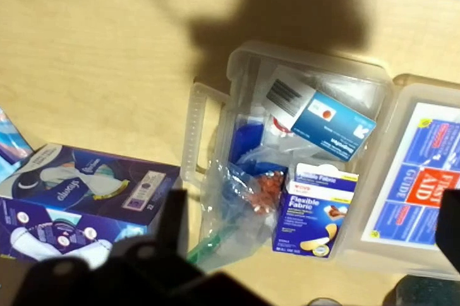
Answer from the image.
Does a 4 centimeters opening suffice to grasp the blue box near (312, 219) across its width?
no

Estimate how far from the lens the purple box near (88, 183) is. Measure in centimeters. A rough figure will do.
57 centimeters

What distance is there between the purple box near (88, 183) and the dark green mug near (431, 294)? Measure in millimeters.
467 millimeters

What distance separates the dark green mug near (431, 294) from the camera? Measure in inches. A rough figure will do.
24 inches

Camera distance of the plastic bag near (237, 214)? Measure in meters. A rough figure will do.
0.55 meters

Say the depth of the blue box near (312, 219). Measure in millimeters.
548 millimeters

